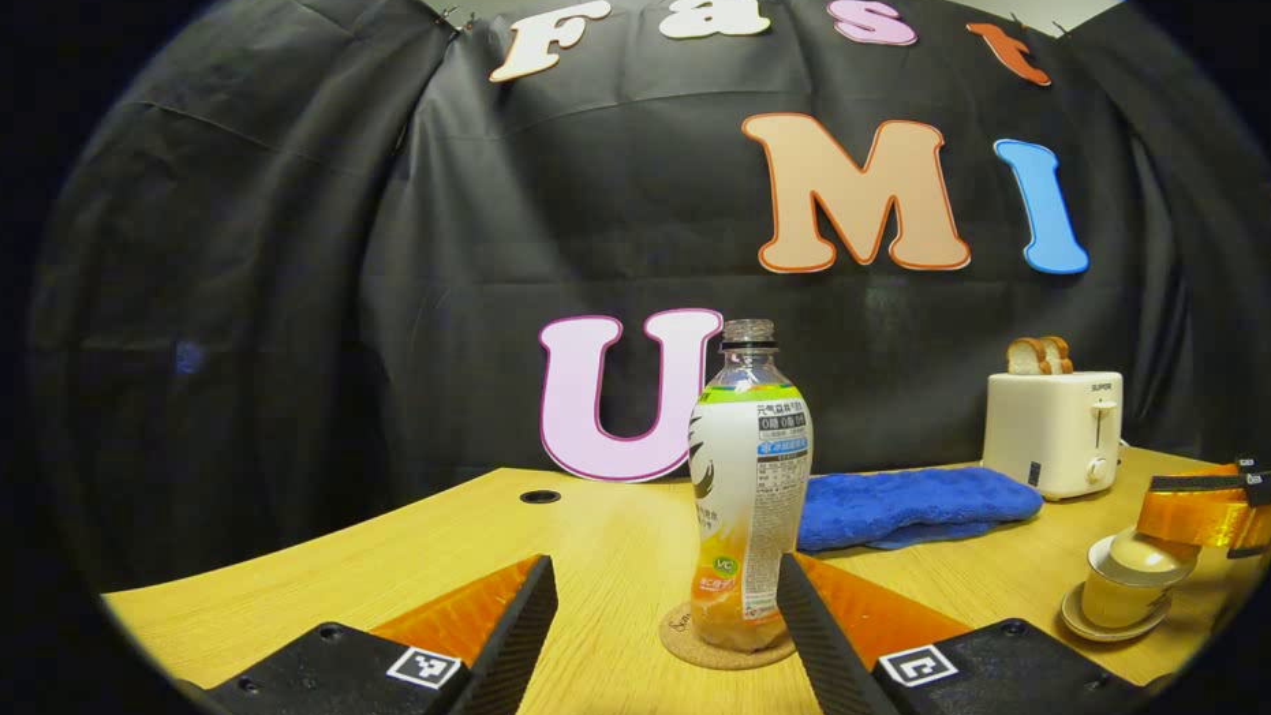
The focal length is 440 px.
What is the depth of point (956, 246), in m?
0.560
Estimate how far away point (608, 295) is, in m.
0.648
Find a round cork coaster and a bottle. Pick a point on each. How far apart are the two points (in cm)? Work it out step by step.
Round cork coaster: pixel (684, 644), depth: about 20.4 cm
Bottle: pixel (751, 429), depth: about 17.5 cm
Difference across the image: about 15.0 cm
Depth difference = 20.4 - 17.5 = 2.9 cm
Total distance = sqrt(difference across the image^2 + depth difference^2) = sqrt(15.0^2 + 2.9^2) = 15.3 cm
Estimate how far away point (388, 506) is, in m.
0.631
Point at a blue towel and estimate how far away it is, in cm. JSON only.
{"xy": [890, 511], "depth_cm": 32.5}
